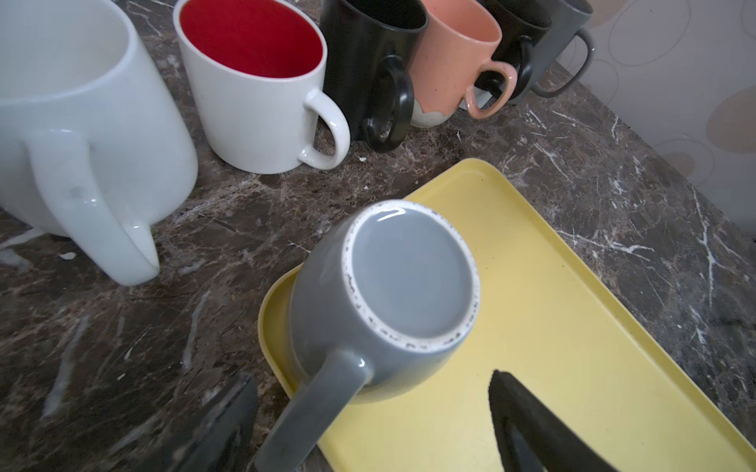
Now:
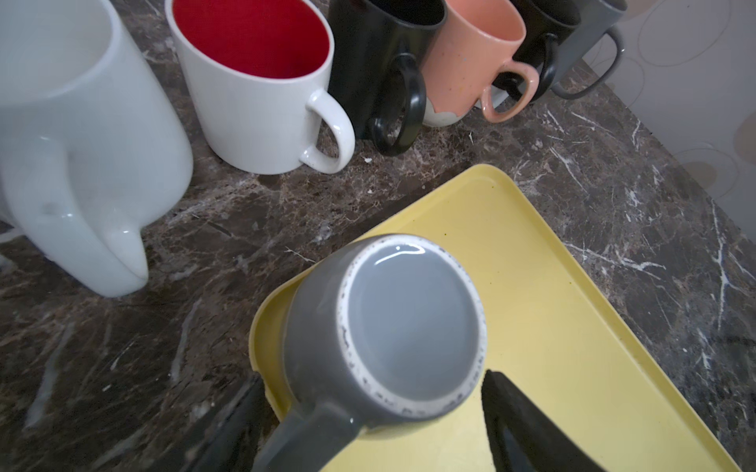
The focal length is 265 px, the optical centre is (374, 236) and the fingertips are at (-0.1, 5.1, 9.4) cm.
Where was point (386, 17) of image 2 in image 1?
[373, 22]
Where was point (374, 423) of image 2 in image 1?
[380, 364]
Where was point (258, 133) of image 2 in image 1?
[260, 132]
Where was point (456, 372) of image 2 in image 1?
[454, 314]
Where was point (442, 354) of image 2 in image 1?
[439, 298]
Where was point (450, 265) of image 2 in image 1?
[443, 225]
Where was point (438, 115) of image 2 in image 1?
[426, 115]
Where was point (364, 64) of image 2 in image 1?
[355, 67]
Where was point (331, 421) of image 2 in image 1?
[342, 366]
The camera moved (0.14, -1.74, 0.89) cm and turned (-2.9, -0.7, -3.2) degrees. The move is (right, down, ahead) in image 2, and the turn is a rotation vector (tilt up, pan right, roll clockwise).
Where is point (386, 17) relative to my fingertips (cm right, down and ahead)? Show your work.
Same point in image 1: (373, 22)
Lens distortion: small, but non-square pixels can throw off triangulation
Depth ≈ 15.8 cm
Right of the camera ≈ 0.7 cm
Down from the camera ≈ -12.3 cm
Offset = (right, down, depth) - fingertips = (0.7, -12.3, 15.8) - (-0.1, 5.1, 9.4) = (0.8, -17.4, 6.4) cm
Would closing now pinch that exact spot? no
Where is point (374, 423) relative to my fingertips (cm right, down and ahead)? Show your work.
Same point in image 1: (380, 364)
Lens distortion: small
Corrected for the turn = (380, 364) rotated by (2.9, 0.7, 3.2) degrees = (376, 348)
Shift in y = 348 - 423 = -75 px
Pixels from centre = 348 - 236 = 112 px
Depth = (focal length × move down - pixels from centre × move ahead) / shift = (265 × (-1.74) - 112 × 0.89) / (-75) = (-461.1 - 99.68) / (-75) = -560.78 / (-75) = 7.5 cm
Right of the camera ≈ 0.0 cm
Down from the camera ≈ 5.0 cm
Offset = (right, down, depth) - fingertips = (0.0, 5.0, 7.5) - (-0.1, 5.1, 9.4) = (0.1, -0.1, -1.9) cm
Would closing now pinch that exact spot? yes
